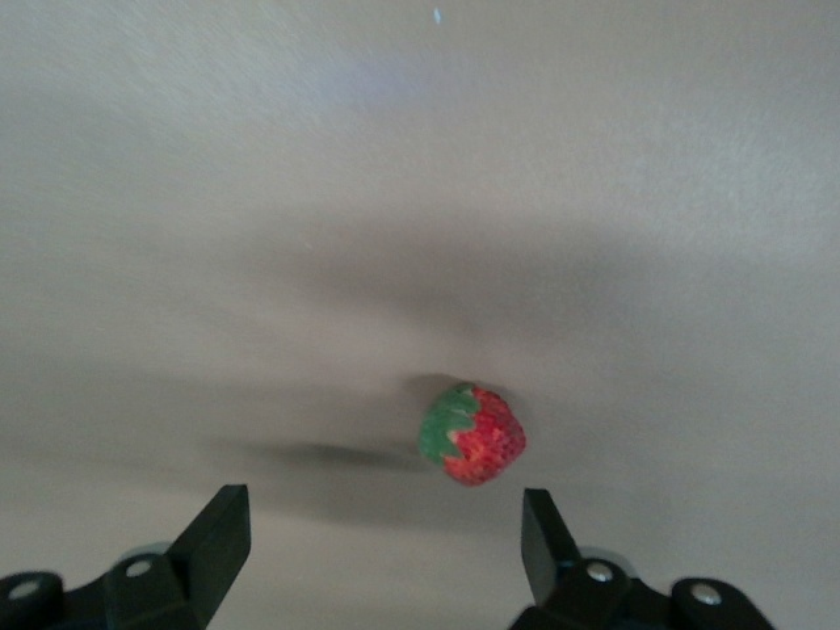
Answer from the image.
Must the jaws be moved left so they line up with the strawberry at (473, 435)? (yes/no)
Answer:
No.
